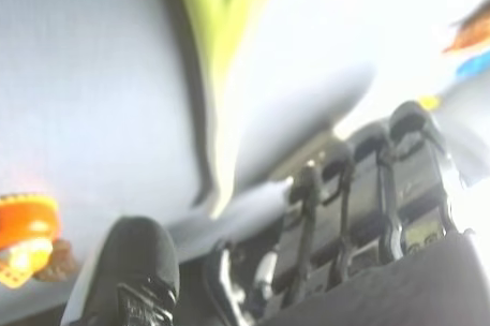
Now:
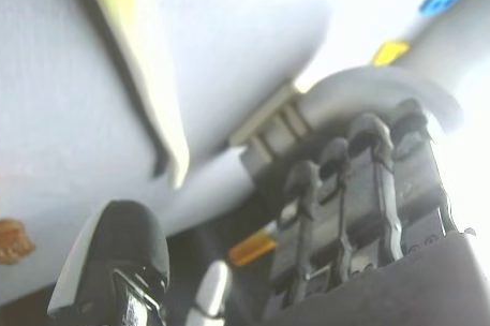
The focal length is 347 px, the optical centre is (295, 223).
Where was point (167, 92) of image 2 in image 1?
[229, 136]
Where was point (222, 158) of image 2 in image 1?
[258, 190]
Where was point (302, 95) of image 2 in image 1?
[340, 141]
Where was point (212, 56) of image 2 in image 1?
[273, 107]
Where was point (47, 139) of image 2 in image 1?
[116, 172]
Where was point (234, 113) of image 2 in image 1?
[277, 153]
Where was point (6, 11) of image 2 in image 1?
[121, 68]
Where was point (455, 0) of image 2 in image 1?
[488, 63]
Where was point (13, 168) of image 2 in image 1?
[79, 195]
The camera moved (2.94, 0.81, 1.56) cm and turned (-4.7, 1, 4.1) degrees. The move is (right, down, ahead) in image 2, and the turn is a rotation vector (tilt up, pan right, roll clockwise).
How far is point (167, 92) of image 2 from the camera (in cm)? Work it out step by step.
Same point in image 1: (229, 136)
Lens distortion: small
Without the rotation = (229, 136) rotated by (4.7, -1, -4.1) degrees = (214, 110)
Disparity in x = 214 - 167 = 47 px
Pixels from centre = 214 - 295 = -81 px
Depth = (focal length * move right - pixels from centre * move ahead) / disparity = (347 * 2.94 - (-81) * 1.56) / 47 = (1020.18 - (-126.36)) / 47 = 1146.54 / 47 = 24.4 cm
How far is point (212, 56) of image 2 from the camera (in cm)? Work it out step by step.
Same point in image 1: (273, 107)
Lens distortion: small
Without the rotation = (273, 107) rotated by (4.7, -1, -4.1) degrees = (257, 76)
Disparity in x = 257 - 212 = 45 px
Pixels from centre = 257 - 295 = -38 px
Depth = (focal length * move right - pixels from centre * move ahead) / disparity = (347 * 2.94 - (-38) * 1.56) / 45 = (1020.18 - (-59.28)) / 45 = 1079.46 / 45 = 24.0 cm
